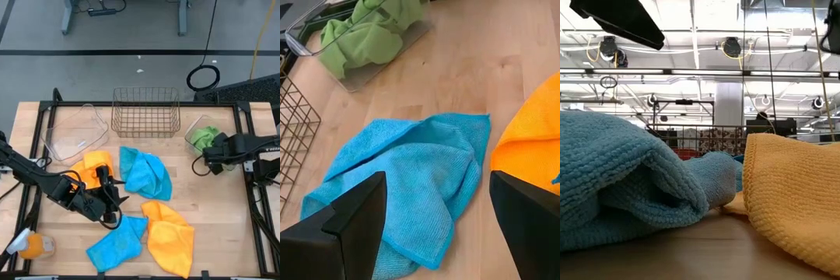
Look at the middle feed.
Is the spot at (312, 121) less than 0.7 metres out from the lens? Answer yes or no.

Yes.

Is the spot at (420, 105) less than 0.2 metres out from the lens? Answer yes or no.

No.

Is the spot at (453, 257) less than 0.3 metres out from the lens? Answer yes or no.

Yes.

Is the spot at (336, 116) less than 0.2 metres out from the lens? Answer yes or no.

No.

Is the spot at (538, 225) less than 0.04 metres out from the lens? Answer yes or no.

No.

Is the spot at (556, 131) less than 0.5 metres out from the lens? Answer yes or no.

Yes.

